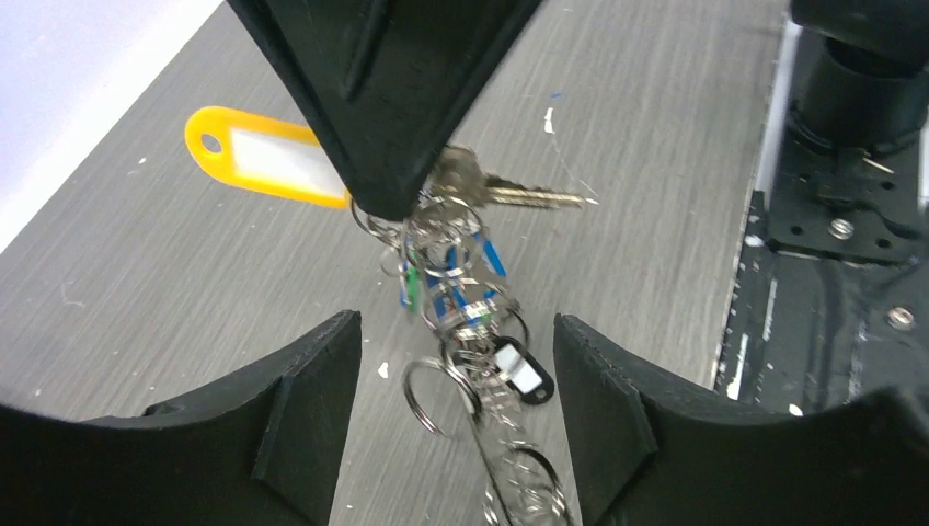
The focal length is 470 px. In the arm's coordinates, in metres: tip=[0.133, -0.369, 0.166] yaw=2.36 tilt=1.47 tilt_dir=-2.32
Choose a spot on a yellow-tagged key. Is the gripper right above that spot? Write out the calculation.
Yellow-tagged key: at (260, 152)
Going straight down, the gripper lands at: (533, 437)
Gap right in the picture ≈ -0.035 m
Gap up in the picture ≈ 0.023 m
Picture right, in the arm's axes = (cos(yaw), sin(yaw)) = (cos(2.36), sin(2.36)) = (-0.710, 0.704)
Picture up, in the arm's axes = (-sin(yaw), cos(yaw)) = (-0.704, -0.710)
Move = gap right · picture right + gap up · picture up = -0.035 · (-0.710, 0.704) + 0.023 · (-0.704, -0.710) = (0.009, -0.041) m
Goal = tip + move = (0.133, -0.369) + (0.009, -0.041) = (0.142, -0.410) m
Length of the move = √(0.009² + (-0.041)²) = 0.042 m
Lined up (within 0.02 m)? 0.042 ≥ 0.02, so no
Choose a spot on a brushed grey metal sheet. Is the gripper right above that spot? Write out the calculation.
Brushed grey metal sheet: at (172, 273)
Going straight down, the gripper lands at: (533, 437)
Gap right in the picture ≈ -0.311 m
Gap up in the picture ≈ 0.161 m
Picture right, in the arm's axes = (cos(yaw), sin(yaw)) = (cos(2.36), sin(2.36)) = (-0.710, 0.704)
Picture up, in the arm's axes = (-sin(yaw), cos(yaw)) = (-0.704, -0.710)
Move = gap right · picture right + gap up · picture up = -0.311 · (-0.710, 0.704) + 0.161 · (-0.704, -0.710) = (0.107, -0.333) m
Goal = tip + move = (0.133, -0.369) + (0.107, -0.333) = (0.240, -0.702) m
Length of the move = √(0.107² + (-0.333)²) = 0.350 m
Lined up (within 0.02 m)? 0.350 ≥ 0.02, so no
